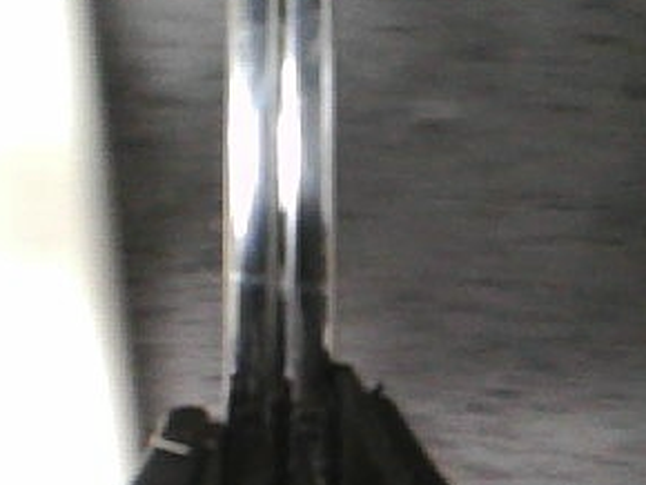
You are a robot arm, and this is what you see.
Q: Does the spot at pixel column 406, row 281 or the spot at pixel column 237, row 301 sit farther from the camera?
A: That would be the spot at pixel column 406, row 281.
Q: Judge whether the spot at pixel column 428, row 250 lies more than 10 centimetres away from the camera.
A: Yes
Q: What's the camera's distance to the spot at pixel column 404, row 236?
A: The camera is 16.7 centimetres from the spot at pixel column 404, row 236.
